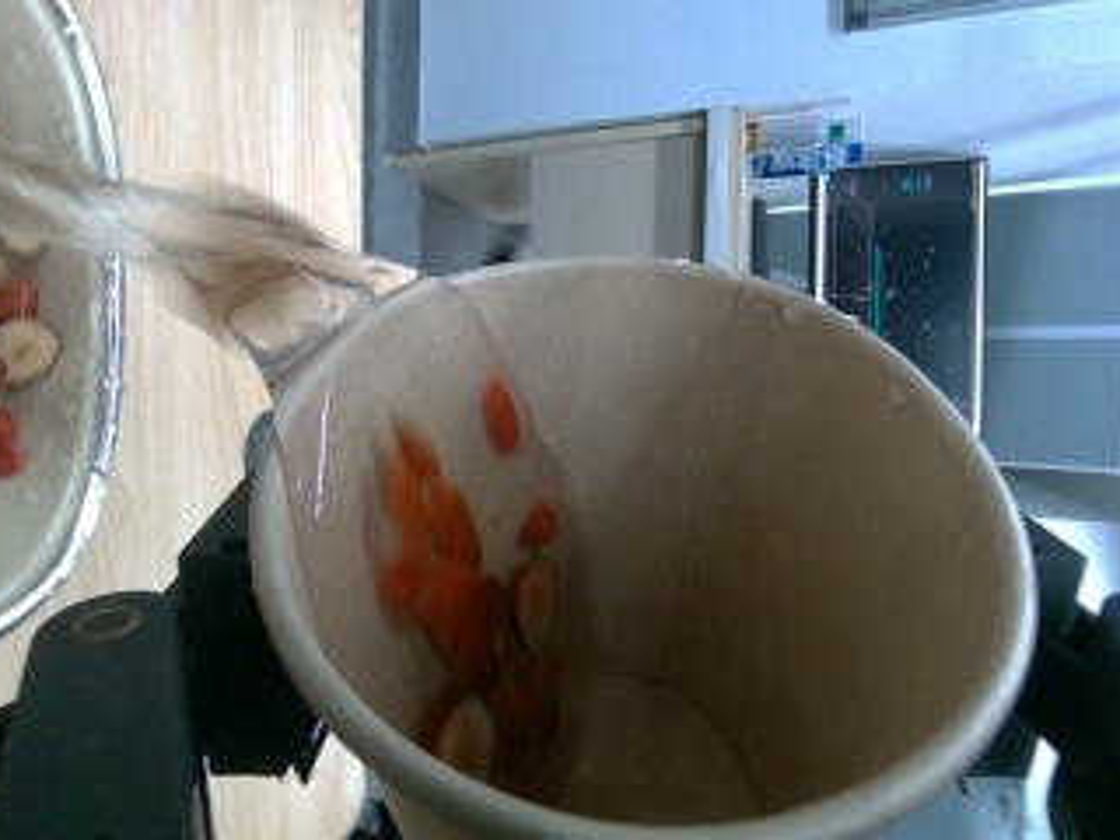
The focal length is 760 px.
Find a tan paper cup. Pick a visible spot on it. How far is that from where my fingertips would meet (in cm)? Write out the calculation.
Where the fingertips would meet: pixel (586, 477), depth ≈ 11.2 cm
Tan paper cup: pixel (792, 642), depth ≈ 10.8 cm
Ahead = object depth − fingertip depth = 10.8 − 11.2 = -0.4 cm
Right of the fingertips ≈ 2.9 cm
Down from the fingertips ≈ 2.3 cm
Straight-line distance = √(ahead² + right² + down²) = √((-0.4)² + 2.9² + 2.3²) = 3.7 cm
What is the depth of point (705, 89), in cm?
139.6
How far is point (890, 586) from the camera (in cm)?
8.7
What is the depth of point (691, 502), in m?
0.125
